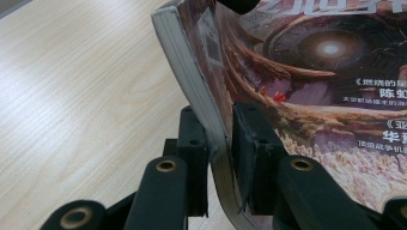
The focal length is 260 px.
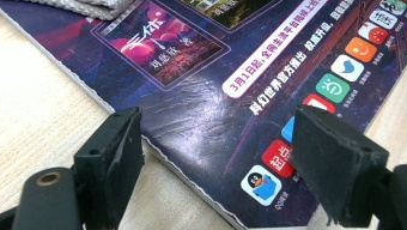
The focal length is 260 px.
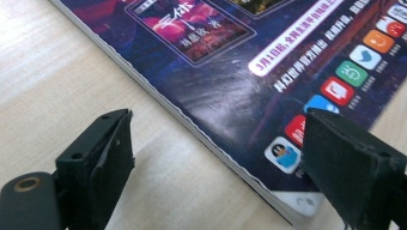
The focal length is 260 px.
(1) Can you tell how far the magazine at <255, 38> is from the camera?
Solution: 13.8 centimeters
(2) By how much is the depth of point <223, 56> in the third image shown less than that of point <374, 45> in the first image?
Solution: 7.2 centimeters
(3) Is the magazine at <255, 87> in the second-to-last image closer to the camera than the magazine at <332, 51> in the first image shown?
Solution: yes
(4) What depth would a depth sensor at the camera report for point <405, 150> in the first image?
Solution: 15.0 centimeters
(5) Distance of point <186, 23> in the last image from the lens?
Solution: 14.1 centimeters
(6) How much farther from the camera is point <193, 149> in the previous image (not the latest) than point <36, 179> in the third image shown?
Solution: 4.9 centimeters
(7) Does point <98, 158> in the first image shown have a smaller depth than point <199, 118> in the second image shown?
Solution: no
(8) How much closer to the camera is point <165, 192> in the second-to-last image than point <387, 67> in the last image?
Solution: 2.3 centimeters
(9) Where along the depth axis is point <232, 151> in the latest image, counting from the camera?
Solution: 10.9 centimeters
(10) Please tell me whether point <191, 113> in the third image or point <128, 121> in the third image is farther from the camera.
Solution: point <191, 113> in the third image
